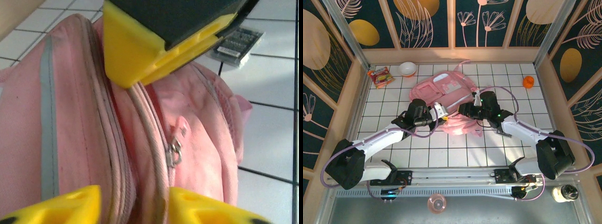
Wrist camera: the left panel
What's the approach distance from the fingertips to the grey gadget at (236,42)? Use a full sentence.
Counting only the direction the gripper points, the grey gadget at (236,42) is ahead of the jaw tips by 292 millimeters.
L/R offset to the grey gadget at (236,42) from the tips? Use a full sentence.
Laterally, the grey gadget at (236,42) lies away from the gripper tips by 171 millimeters to the right.
According to the camera on the gripper, do we move up or down to point at the grey gadget at (236,42)? Use a full sentence.
To aim directly at the grey gadget at (236,42), the end effector must shift, in its own camera frame, up.
